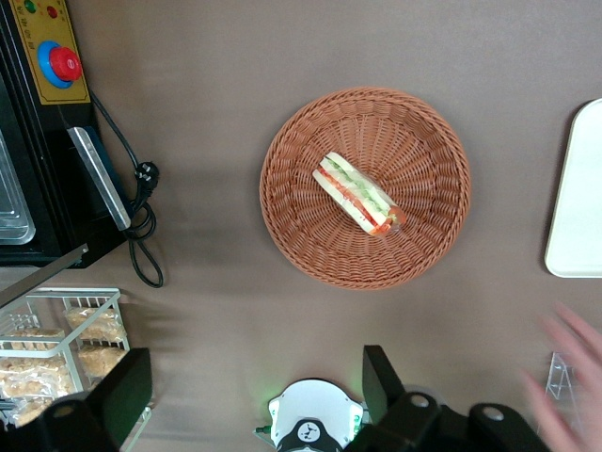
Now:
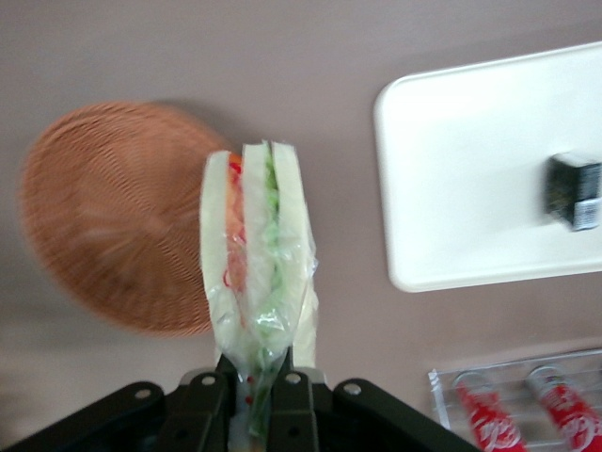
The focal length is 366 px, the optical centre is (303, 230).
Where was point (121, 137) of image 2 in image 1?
[359, 115]
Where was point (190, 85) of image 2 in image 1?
[425, 81]
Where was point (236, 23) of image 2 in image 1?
[478, 38]
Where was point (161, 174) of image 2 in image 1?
[381, 149]
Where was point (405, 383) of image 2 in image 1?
[529, 359]
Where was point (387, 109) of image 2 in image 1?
[581, 120]
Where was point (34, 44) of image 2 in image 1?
[310, 35]
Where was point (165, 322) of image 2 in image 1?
[351, 274]
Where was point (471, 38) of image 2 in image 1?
out of view
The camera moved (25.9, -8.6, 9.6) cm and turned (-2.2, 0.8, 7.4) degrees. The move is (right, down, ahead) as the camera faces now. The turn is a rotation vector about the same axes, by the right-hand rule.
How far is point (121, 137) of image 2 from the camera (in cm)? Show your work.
Same point in image 1: (359, 115)
Lens distortion: small
Without the rotation = (359, 115) rotated by (2.2, -0.8, -7.4) degrees = (338, 94)
Disparity in x = 338 - 121 = 217 px
Pixels from centre = 338 - 303 = 35 px
Depth = (focal length × move right - pixels from centre × move ahead) / disparity = (366 × 25.9 - 35 × 9.6) / 217 = (9479.4 - 336) / 217 = 9143.4 / 217 = 42.1 cm
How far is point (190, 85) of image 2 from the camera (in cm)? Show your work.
Same point in image 1: (425, 81)
Lens distortion: small
Without the rotation = (425, 81) rotated by (2.2, -0.8, -7.4) degrees = (400, 51)
Disparity in x = 400 - 190 = 210 px
Pixels from centre = 400 - 303 = 97 px
Depth = (focal length × move right - pixels from centre × move ahead) / disparity = (366 × 25.9 - 97 × 9.6) / 210 = (9479.4 - 931.2) / 210 = 8548.2 / 210 = 40.7 cm
